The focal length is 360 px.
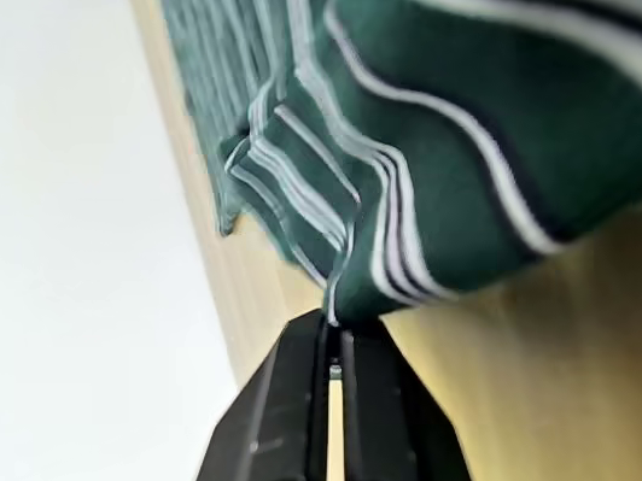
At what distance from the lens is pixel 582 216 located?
6.5cm

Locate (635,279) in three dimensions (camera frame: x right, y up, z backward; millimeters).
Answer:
(59, -7, -67)

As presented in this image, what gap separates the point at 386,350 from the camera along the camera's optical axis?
6.9 cm

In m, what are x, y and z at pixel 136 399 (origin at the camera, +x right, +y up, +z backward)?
(-0.263, -0.228, -0.511)

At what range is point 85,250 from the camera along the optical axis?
514mm

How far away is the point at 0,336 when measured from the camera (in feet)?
1.502

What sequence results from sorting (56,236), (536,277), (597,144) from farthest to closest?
(56,236) → (536,277) → (597,144)

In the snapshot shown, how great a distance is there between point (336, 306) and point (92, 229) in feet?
1.796

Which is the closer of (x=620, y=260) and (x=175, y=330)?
(x=620, y=260)

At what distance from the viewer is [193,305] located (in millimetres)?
565

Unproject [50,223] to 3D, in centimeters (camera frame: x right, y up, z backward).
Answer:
(-36.3, 2.1, -50.2)

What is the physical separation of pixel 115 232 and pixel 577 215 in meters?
0.578

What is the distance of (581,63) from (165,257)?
0.572m

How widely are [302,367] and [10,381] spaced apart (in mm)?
570

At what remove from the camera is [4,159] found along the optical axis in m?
0.494

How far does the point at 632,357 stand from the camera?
2.73 inches

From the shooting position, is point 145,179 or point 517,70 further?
point 145,179

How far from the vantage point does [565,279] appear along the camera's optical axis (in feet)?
0.252

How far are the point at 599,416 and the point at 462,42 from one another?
8.4 centimetres

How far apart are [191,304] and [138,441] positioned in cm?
20.5

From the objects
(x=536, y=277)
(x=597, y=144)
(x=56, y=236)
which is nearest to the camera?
(x=597, y=144)

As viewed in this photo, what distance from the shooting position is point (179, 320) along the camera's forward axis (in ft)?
1.811
